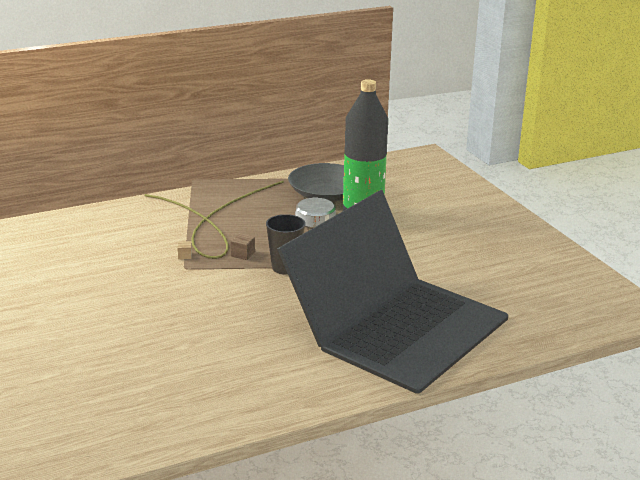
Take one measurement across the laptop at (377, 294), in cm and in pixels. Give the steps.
Physical span ≈ 34.2 cm
Edge pixels: (311, 229), (450, 367)
Span in the image = √((450 − 311)² + (367 − 229)²) = 196 px
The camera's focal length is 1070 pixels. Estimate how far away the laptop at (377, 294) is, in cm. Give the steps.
Distance from the camera = focal length × physical span / span in the image = 1070 × 34.2 / 196 = 186.7 cm
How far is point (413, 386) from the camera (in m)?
1.750
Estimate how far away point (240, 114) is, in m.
2.718
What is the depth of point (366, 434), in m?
2.883
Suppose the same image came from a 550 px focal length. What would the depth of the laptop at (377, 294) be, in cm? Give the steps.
Distance from the camera = focal length × physical span / span in the image = 550 × 34.2 / 196 = 96.0 cm
